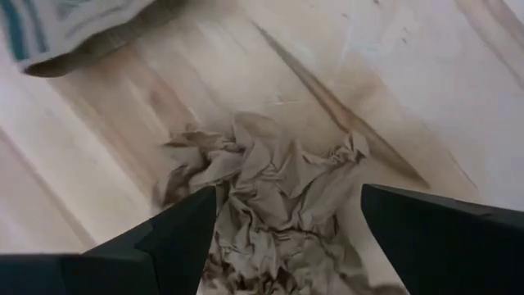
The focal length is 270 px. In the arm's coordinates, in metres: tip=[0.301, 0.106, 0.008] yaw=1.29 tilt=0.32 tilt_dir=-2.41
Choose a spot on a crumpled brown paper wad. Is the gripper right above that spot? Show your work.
Crumpled brown paper wad: pixel (274, 197)
Spot straight below the gripper: (289, 193)
Error right in the picture ≈ -0.006 m
Error up in the picture ≈ -0.002 m
Picture right, in the arm's axes = (cos(yaw), sin(yaw)) = (cos(1.29), sin(1.29)) = (0.277, 0.961)
Picture up, in the arm's axes = (-sin(yaw), cos(yaw)) = (-0.961, 0.277)
Move = error right * picture right + error up * picture up = -0.006 * (0.277, 0.961) + (-0.002) * (-0.961, 0.277) = (0.000, -0.006) m
New position = tip + move = (0.301, 0.106) + (0.000, -0.006) = (0.301, 0.100) m
Length of the move = sqrt(0.000^2 + (-0.006)^2) = 0.006 m
Lined up (within 0.02 m)? 0.006 < 0.02, so yes
